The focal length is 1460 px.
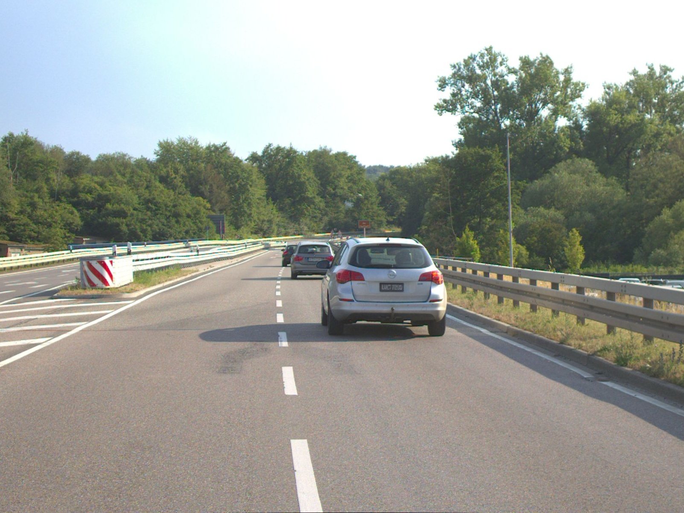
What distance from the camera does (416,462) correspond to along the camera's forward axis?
992 centimetres

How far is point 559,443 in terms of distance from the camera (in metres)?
11.0

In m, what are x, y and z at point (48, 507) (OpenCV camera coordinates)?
(-1.66, 1.40, 8.25)

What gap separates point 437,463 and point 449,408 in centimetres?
317

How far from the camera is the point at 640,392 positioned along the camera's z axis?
1474 centimetres

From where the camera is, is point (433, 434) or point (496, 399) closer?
point (433, 434)

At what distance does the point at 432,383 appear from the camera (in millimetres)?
15297

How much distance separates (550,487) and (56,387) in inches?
274

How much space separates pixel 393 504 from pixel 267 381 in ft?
23.7

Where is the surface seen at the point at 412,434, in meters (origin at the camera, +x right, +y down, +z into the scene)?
(0.54, 1.36, 11.27)

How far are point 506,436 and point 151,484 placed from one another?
10.9ft

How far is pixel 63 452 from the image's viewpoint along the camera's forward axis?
1030 centimetres

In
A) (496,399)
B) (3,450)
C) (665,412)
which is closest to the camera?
(3,450)

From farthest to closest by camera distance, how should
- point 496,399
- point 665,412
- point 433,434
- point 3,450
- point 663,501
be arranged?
point 496,399 > point 665,412 > point 433,434 > point 3,450 > point 663,501

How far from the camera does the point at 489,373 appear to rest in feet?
54.4

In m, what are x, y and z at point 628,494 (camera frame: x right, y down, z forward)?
(1.72, 1.42, 8.81)

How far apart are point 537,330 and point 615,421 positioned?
1020 centimetres

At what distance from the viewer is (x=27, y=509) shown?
320 inches

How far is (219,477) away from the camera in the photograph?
30.8 ft

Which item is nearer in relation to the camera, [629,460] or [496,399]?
[629,460]

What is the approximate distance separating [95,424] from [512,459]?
3.62 meters

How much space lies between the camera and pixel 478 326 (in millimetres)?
25522

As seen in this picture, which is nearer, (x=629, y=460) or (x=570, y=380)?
(x=629, y=460)
